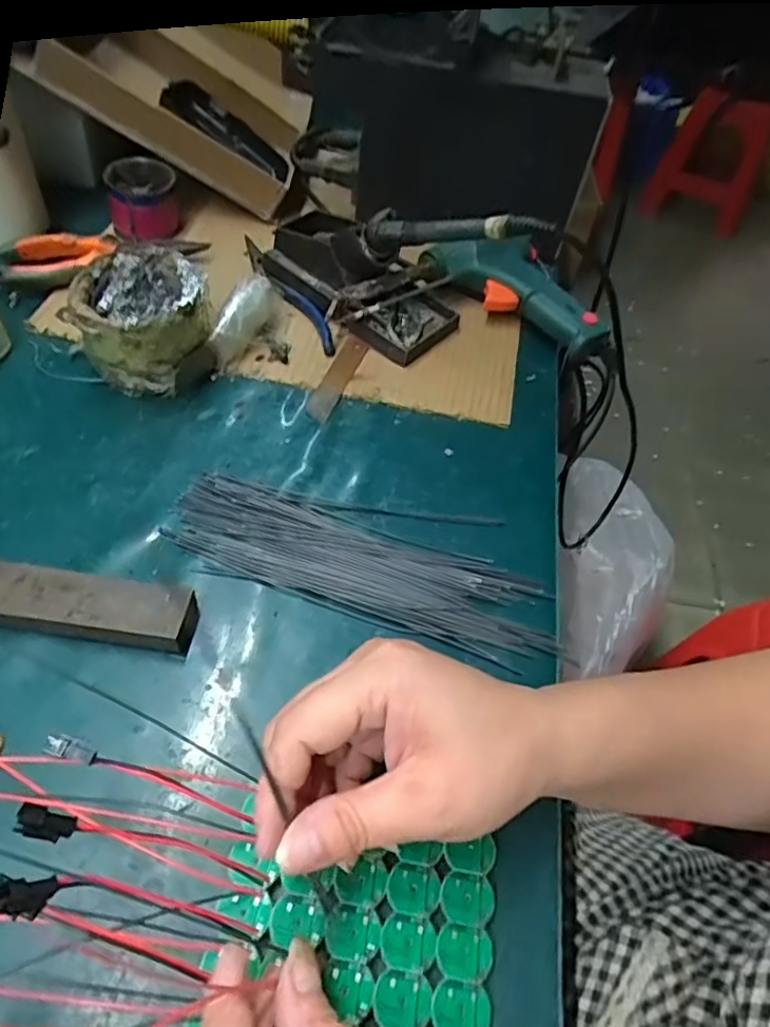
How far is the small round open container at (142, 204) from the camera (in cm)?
55.6
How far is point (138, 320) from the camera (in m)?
0.403
